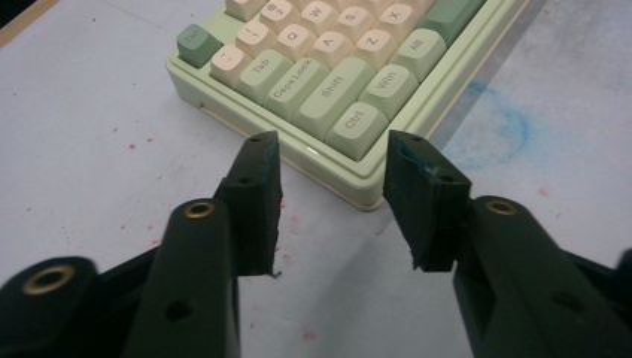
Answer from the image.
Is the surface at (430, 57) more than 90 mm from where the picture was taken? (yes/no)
Yes
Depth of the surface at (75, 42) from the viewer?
272 mm
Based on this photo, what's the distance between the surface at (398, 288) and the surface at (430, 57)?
98 mm
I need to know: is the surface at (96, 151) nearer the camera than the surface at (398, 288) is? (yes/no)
No
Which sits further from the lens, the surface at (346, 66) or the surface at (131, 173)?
The surface at (131, 173)
